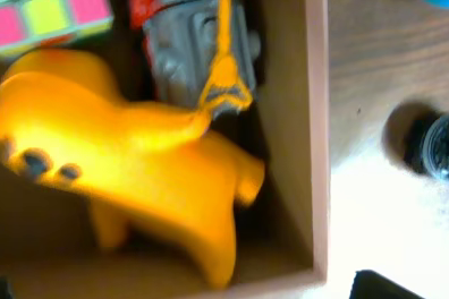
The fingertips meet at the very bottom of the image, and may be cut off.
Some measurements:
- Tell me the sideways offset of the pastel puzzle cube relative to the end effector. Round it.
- 7 cm left
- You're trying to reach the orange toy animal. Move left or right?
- left
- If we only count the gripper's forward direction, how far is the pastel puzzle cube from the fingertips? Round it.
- 11 cm
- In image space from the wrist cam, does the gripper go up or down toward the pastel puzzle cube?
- up
